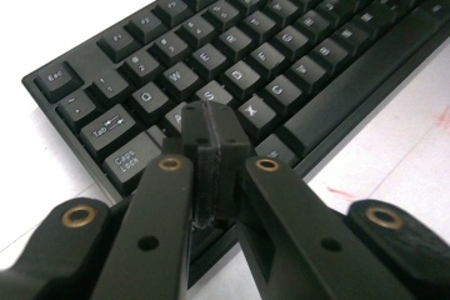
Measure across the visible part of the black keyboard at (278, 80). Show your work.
Actual size ≈ 19.7 cm
Edges: (46, 114), (422, 59)
Apparent size = √((422 - 46)² + (114 - 59)²) = 380 px
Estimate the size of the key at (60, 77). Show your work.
Actual size ≈ 1.8 cm
Edges: (42, 90), (72, 70)
Apparent size = √((72 - 42)² + (90 - 70)²) = 36 px
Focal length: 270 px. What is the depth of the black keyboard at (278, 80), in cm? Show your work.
Distance = focal length × actual size / apparent size = 270 × 19.7 / 380 = 14.0 cm
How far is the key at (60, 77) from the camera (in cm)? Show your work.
Distance = focal length × actual size / apparent size = 270 × 1.8 / 36 = 13.5 cm
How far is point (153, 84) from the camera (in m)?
0.131
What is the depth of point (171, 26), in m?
0.150
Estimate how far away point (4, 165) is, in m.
0.135
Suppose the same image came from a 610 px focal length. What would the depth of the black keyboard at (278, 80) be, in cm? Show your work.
Distance = focal length × actual size / apparent size = 610 × 19.7 / 380 = 31.6 cm
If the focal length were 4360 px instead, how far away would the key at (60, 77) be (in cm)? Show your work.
Distance = focal length × actual size / apparent size = 4360 × 1.8 / 36 = 218.0 cm
